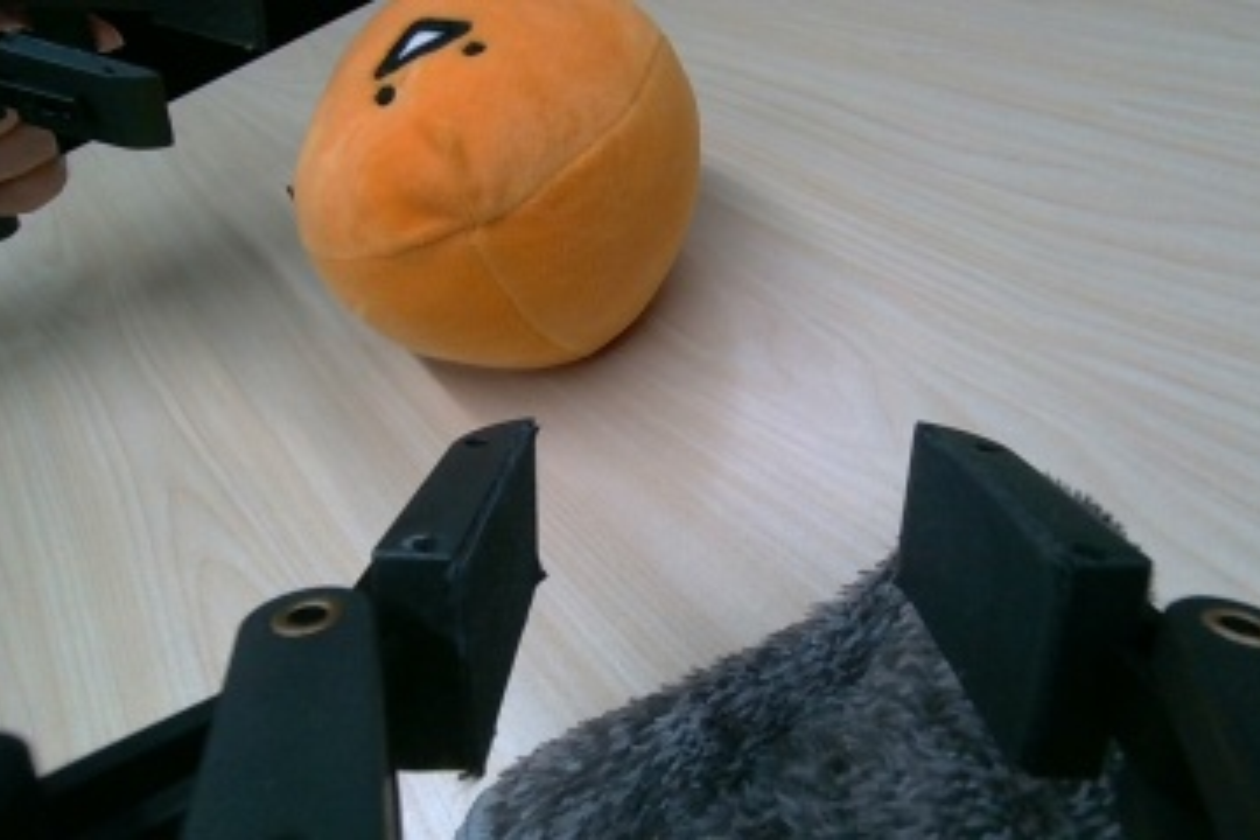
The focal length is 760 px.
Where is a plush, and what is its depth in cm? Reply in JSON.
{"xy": [491, 187], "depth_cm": 18.8}
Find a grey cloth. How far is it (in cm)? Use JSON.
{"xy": [817, 750], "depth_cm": 14.4}
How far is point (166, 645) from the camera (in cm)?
21.4
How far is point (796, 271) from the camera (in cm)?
26.4
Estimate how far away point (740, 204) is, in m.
0.296
